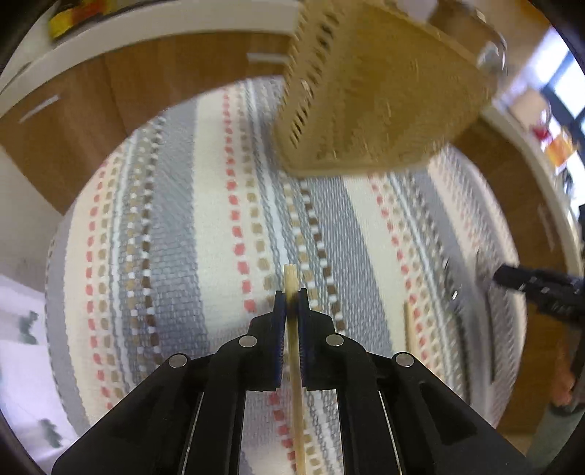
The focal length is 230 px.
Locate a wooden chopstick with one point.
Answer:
(292, 328)

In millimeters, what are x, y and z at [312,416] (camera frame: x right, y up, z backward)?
(14, -119, -120)

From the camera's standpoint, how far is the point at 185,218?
0.497 feet

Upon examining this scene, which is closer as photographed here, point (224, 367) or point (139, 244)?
point (224, 367)

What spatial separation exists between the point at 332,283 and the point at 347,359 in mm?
89

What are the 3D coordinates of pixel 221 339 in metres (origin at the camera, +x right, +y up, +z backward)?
(-0.045, -0.062, -0.129)

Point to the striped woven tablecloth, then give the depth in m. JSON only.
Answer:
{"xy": [205, 237], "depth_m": 0.150}

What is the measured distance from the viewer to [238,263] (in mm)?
149

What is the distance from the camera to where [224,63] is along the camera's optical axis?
9.43 inches

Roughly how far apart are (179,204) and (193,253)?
41mm

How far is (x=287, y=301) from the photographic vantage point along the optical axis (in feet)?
0.414

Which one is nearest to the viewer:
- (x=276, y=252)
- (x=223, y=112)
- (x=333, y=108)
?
(x=333, y=108)

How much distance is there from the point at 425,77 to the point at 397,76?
2.3cm

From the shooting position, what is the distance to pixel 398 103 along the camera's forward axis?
117 mm

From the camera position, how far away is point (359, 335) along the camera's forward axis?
14.6cm

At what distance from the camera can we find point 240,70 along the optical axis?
256 mm

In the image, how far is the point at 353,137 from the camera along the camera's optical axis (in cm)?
14.8

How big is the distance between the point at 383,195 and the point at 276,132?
0.114m

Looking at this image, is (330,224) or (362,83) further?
(330,224)
